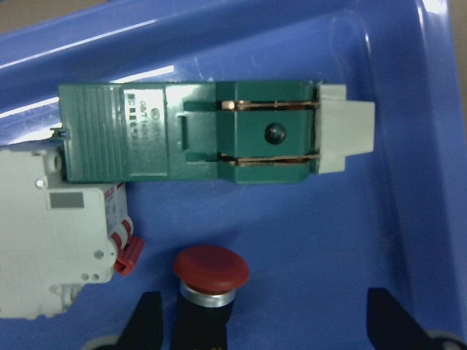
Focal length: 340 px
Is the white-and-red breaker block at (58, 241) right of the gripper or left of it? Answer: left
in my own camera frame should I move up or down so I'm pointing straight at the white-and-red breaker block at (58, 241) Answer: up
